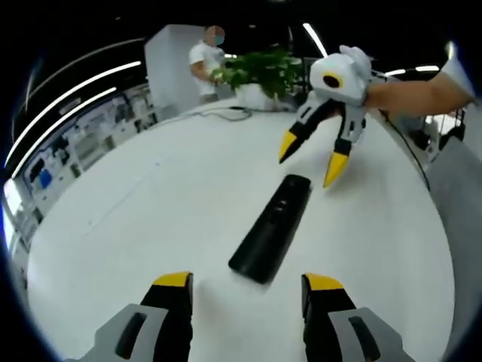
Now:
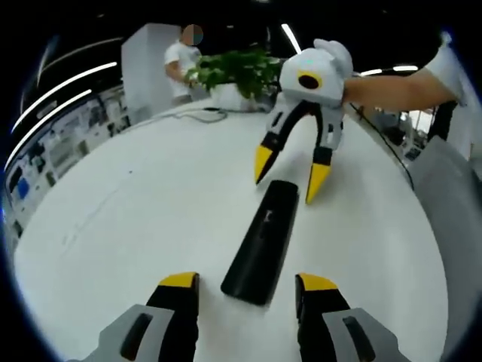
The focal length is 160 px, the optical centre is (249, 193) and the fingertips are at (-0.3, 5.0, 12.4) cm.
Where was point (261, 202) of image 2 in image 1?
[275, 193]
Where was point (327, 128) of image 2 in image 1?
[349, 124]
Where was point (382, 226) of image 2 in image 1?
[395, 224]
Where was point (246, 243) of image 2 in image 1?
[257, 228]
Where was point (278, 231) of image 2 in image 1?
[287, 220]
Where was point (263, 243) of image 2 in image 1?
[272, 228]
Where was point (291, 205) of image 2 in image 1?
[303, 196]
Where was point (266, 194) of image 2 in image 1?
[281, 186]
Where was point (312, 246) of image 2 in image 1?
[320, 236]
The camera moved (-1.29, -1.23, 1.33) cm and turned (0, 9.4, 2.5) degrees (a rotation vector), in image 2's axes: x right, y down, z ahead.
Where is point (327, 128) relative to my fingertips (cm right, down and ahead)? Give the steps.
Same point in image 1: (349, 124)
Lens distortion: too large to triangulate
Depth by eye ≈ 17.4 cm
Right of the camera ≈ 9.8 cm
Down from the camera ≈ -8.3 cm
Offset = (right, down, depth) − fingertips = (9.8, -8.3, 17.4) − (-0.3, 5.0, 12.4) = (10.1, -13.3, 5.0) cm
Between the fingers? no
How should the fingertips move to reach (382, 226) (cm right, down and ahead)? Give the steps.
Same point in image 1: (395, 224)
Lens distortion: too large to triangulate
Depth by eye ≈ 15.7 cm
Right of the camera ≈ 18.0 cm
Down from the camera ≈ 4.4 cm
Offset = (right, down, depth) − fingertips = (18.0, 4.4, 15.7) − (-0.3, 5.0, 12.4) = (18.3, -0.6, 3.3) cm
Between the fingers? no
